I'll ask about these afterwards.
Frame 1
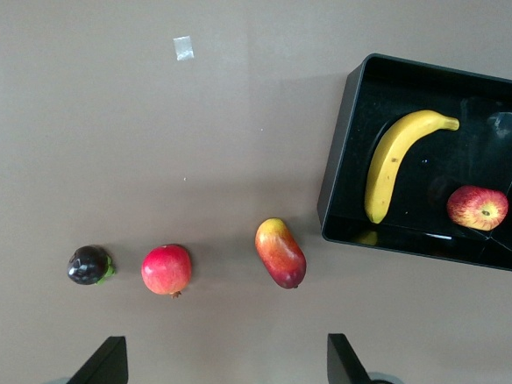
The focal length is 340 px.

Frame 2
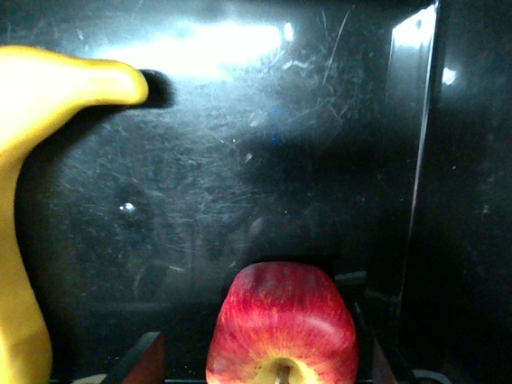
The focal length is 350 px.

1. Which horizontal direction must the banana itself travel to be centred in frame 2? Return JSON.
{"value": "right"}
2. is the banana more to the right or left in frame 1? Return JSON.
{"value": "right"}
